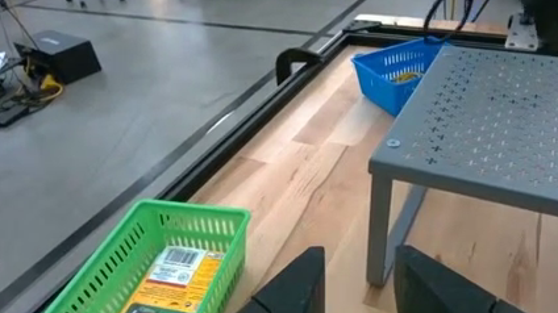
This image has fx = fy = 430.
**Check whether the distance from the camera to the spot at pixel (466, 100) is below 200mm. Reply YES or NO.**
NO.

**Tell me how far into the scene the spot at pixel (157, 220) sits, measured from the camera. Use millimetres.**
Estimated at 397mm.

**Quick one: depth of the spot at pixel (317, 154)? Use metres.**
Approximately 0.530m.

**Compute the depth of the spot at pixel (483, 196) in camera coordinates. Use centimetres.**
25.6cm.

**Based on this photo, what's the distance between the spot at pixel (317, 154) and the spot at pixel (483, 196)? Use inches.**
Just about 11.3in.

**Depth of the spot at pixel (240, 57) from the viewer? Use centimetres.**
That's 309.9cm.

